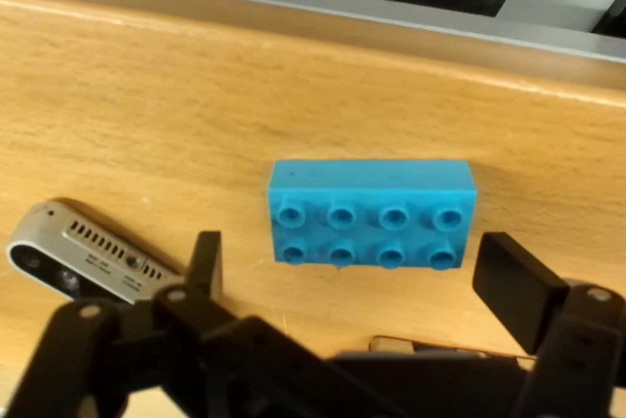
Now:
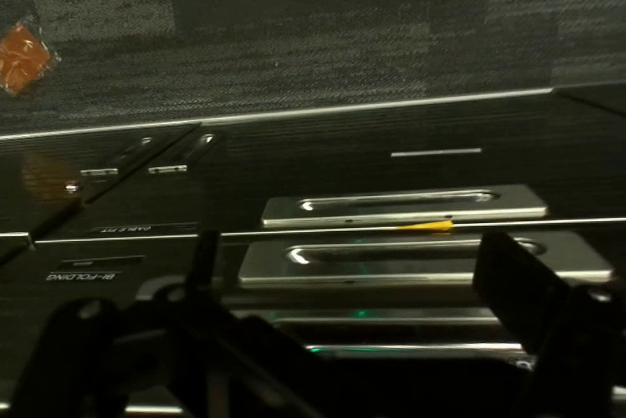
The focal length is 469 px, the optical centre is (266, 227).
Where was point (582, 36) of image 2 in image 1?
out of view
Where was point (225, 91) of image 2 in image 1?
out of view
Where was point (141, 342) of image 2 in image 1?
on the gripper
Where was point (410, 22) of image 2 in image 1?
out of view
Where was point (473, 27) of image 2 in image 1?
out of view
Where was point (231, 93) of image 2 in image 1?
out of view
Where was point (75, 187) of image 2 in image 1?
out of view
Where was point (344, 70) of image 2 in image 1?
out of view
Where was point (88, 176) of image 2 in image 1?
out of view
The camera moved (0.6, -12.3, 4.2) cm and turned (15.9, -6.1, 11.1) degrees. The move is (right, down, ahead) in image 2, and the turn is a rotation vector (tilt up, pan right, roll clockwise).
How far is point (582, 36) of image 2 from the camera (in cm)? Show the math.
Match in image 1: out of view, so can't triangulate
Depth by eye ≈ 95.0 cm
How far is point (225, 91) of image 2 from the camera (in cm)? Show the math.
Match in image 1: out of view, so can't triangulate
Depth by eye ≈ 110.2 cm
